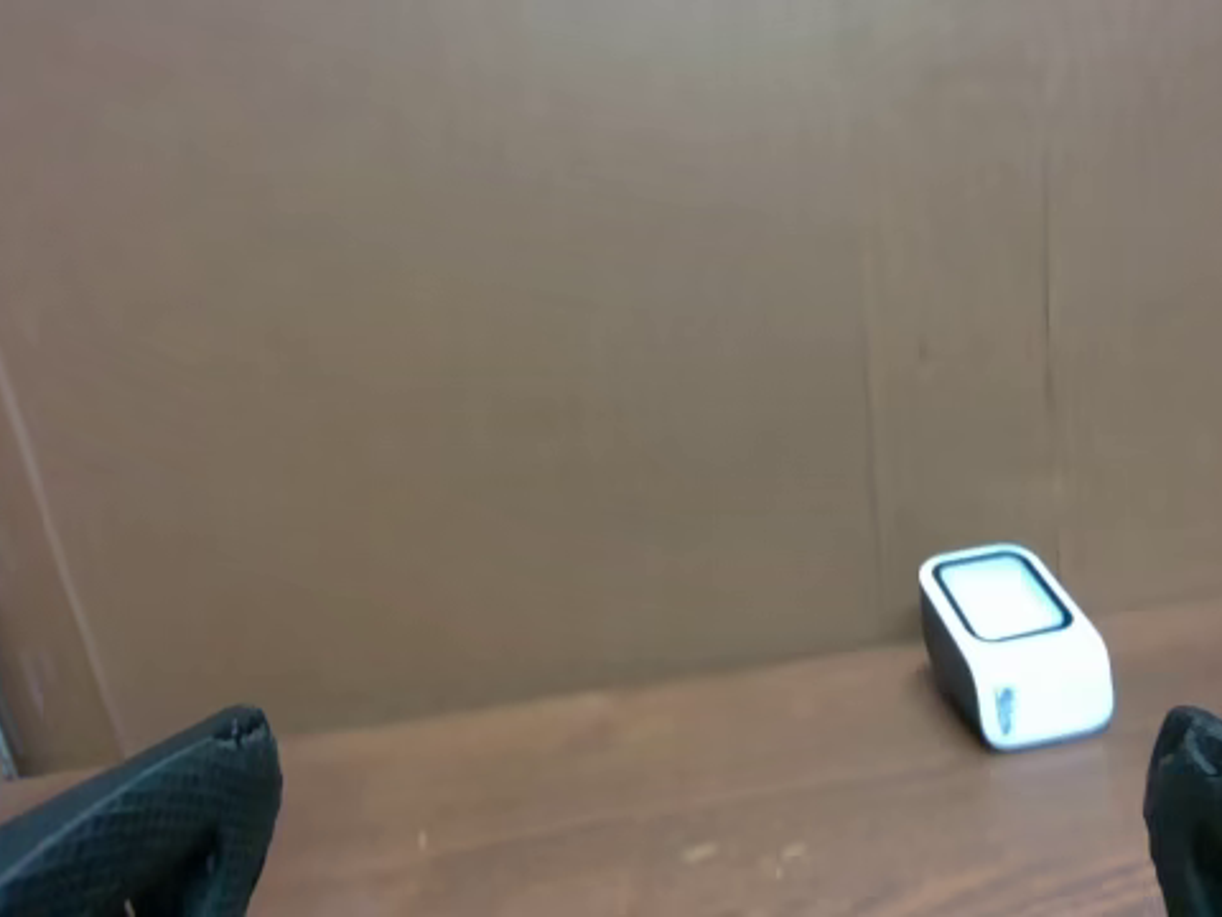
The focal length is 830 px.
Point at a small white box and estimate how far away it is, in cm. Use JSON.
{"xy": [1014, 645], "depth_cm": 52.8}
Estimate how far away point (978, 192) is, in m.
0.608
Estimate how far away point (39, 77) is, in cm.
58.1
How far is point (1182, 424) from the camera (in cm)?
65.7
